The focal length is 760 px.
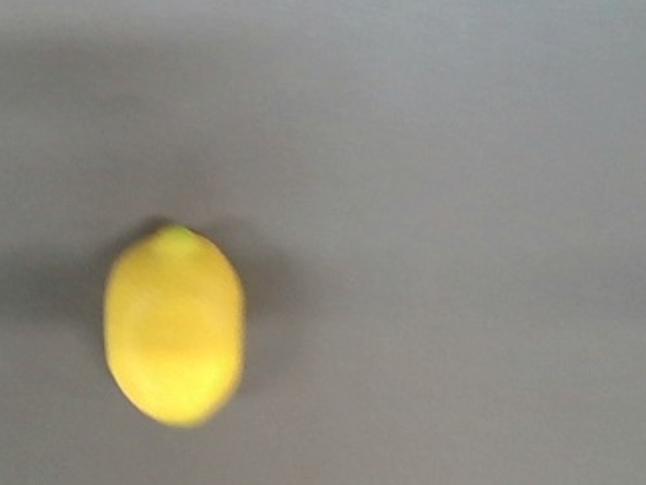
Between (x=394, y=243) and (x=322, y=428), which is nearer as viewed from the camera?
(x=394, y=243)

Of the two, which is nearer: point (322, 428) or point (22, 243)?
point (22, 243)

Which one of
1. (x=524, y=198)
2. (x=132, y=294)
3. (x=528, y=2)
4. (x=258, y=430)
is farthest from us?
(x=258, y=430)

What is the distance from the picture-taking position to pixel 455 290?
0.368 meters

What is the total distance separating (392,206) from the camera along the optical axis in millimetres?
353

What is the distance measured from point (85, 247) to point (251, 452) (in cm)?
13.5

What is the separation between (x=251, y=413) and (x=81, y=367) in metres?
0.087

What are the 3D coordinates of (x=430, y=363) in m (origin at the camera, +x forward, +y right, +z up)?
(0.380, 0.053, -0.060)

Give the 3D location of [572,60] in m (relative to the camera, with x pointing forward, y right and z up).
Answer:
(0.337, 0.108, 0.079)

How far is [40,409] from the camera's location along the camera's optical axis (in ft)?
1.224

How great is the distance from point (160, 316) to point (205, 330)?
19 millimetres

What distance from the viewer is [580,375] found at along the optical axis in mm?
388

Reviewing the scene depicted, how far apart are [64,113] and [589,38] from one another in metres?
0.230

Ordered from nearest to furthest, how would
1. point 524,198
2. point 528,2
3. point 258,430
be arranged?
point 528,2
point 524,198
point 258,430

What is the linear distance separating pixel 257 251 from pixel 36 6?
0.142m

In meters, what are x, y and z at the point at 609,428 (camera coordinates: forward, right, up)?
(0.399, 0.148, -0.097)

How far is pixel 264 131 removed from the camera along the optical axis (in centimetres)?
33.7

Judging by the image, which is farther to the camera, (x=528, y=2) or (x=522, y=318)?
(x=522, y=318)

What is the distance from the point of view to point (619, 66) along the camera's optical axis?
0.340 m

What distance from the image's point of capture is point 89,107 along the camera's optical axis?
328 mm

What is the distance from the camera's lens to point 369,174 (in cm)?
34.7

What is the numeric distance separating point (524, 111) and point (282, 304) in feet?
0.463

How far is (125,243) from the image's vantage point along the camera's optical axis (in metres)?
0.349
